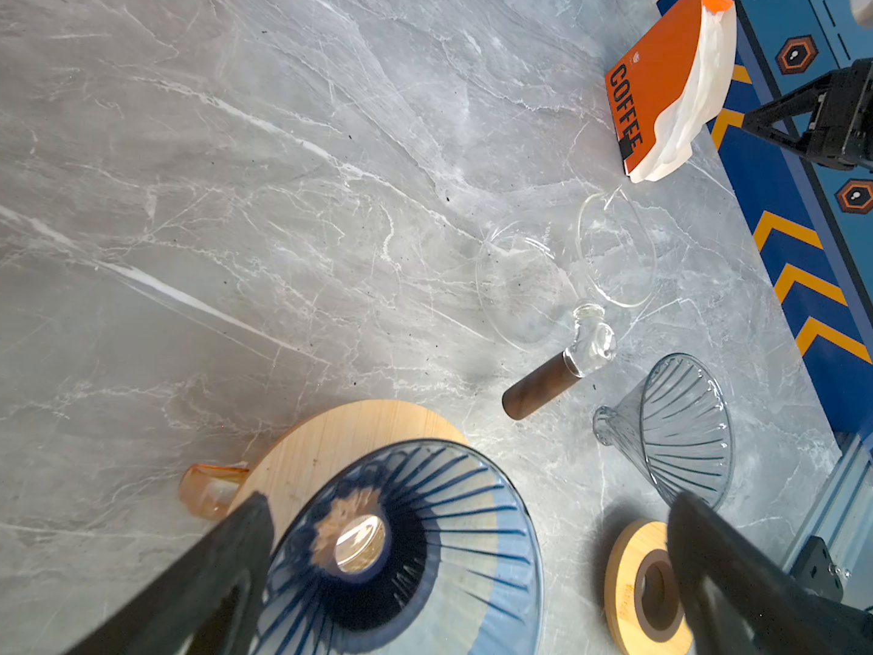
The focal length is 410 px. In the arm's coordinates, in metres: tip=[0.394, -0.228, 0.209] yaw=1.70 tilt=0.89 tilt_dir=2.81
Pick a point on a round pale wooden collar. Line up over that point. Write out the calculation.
Round pale wooden collar: pixel (324, 444)
Going straight down, the gripper lands at: (371, 480)
Offset right in the image ≈ -0.017 m
Offset up in the image ≈ 0.012 m
Image right, in the arm's axes = (cos(yaw), sin(yaw)) = (cos(1.70), sin(1.70)) = (-0.129, 0.992)
Image up, in the arm's axes = (-sin(yaw), cos(yaw)) = (-0.992, -0.129)
Move = offset right × image right + offset up × image up = -0.017 × (-0.129, 0.992) + 0.012 × (-0.992, -0.129) = (-0.010, -0.018) m
New position = tip + move = (0.394, -0.228) + (-0.010, -0.018) = (0.384, -0.246) m
Distance to move = √((-0.010)² + (-0.018)²) = 0.021 m
Lined up to begin with (within 0.02 m)? 0.021 ≥ 0.02, so no
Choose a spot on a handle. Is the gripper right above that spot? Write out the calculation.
Handle: pixel (554, 375)
Going straight down, the gripper lands at: (371, 480)
Offset right in the image ≈ 0.128 m
Offset up in the image ≈ 0.047 m
Image right, in the arm's axes = (cos(yaw), sin(yaw)) = (cos(1.70), sin(1.70)) = (-0.129, 0.992)
Image up, in the arm's axes = (-sin(yaw), cos(yaw)) = (-0.992, -0.129)
Move = offset right × image right + offset up × image up = 0.128 × (-0.129, 0.992) + 0.047 × (-0.992, -0.129) = (-0.063, 0.121) m
New position = tip + move = (0.394, -0.228) + (-0.063, 0.121) = (0.331, -0.107) m
Distance to move = √((-0.063)² + 0.121²) = 0.136 m
Lined up (within 0.02 m)? 0.136 ≥ 0.02, so no
